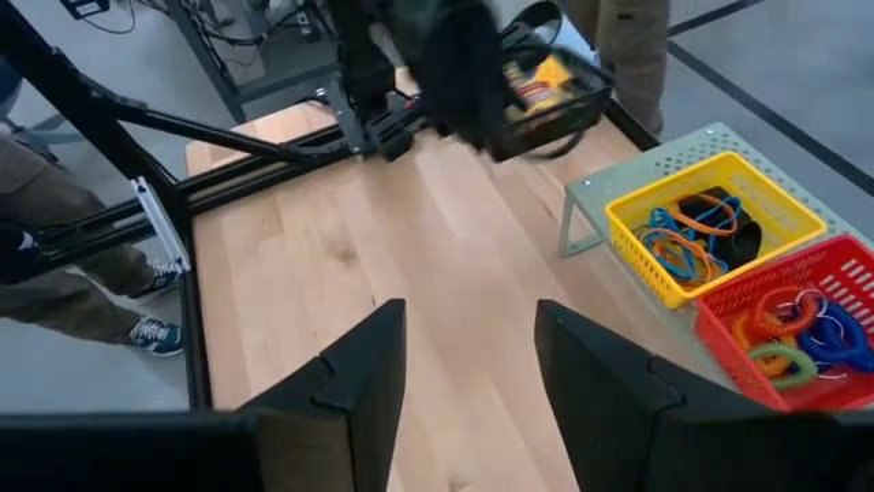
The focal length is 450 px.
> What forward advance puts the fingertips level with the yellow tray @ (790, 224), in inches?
11.7
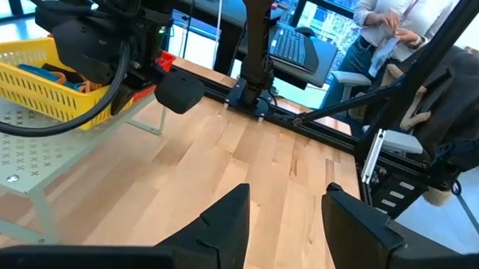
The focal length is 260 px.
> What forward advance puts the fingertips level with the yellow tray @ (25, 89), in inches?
8.0
